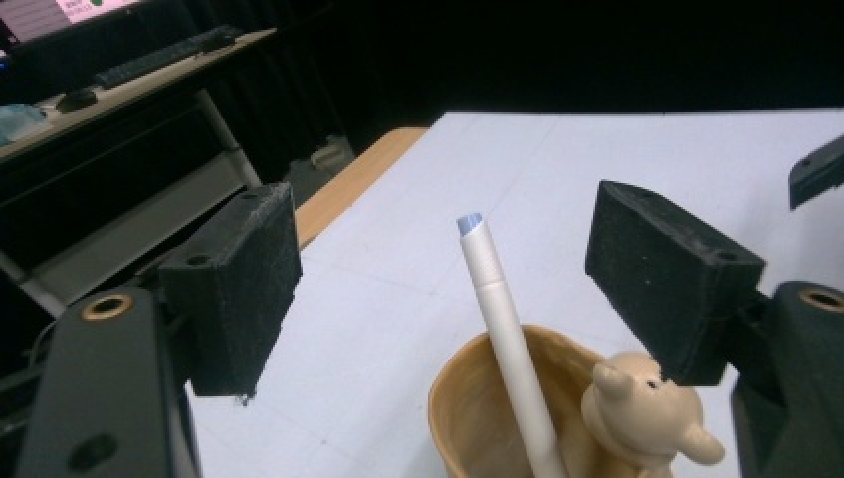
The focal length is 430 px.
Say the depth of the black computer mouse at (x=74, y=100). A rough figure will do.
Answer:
40 inches
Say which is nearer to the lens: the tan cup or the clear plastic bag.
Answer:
The tan cup
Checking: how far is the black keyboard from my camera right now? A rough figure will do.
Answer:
46 inches
